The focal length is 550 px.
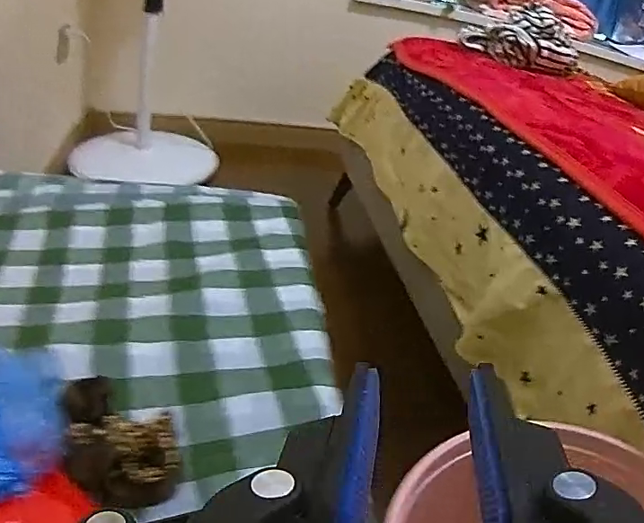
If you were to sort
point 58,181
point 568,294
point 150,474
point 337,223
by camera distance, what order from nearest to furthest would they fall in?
point 150,474 → point 568,294 → point 58,181 → point 337,223

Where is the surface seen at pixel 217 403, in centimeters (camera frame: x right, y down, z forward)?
(-6.8, 8.8, 33.9)

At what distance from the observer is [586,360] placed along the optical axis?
0.43 metres

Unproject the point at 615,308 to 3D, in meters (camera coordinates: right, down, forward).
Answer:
(0.237, 0.041, 0.405)

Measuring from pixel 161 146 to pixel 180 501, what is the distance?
1.23 metres

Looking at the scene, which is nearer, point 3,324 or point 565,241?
point 3,324

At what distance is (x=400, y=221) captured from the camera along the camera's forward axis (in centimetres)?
85.3

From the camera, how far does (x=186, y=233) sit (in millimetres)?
509

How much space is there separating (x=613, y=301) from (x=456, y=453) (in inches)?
7.45

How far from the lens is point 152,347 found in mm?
371

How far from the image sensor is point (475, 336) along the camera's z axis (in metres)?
0.58

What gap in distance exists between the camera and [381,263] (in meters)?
1.22

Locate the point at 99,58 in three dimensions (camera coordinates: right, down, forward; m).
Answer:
(-0.647, -0.550, 1.400)

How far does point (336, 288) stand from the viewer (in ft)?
3.71

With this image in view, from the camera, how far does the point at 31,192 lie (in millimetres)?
520

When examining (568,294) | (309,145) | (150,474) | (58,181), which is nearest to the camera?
(150,474)

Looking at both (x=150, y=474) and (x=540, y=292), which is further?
(x=540, y=292)

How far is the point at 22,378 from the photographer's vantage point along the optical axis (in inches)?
9.49

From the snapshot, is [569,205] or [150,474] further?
[569,205]

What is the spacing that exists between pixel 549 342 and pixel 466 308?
0.559 ft

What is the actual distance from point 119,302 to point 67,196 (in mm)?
180

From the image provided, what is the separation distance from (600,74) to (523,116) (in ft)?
4.57

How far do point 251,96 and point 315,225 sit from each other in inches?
19.51
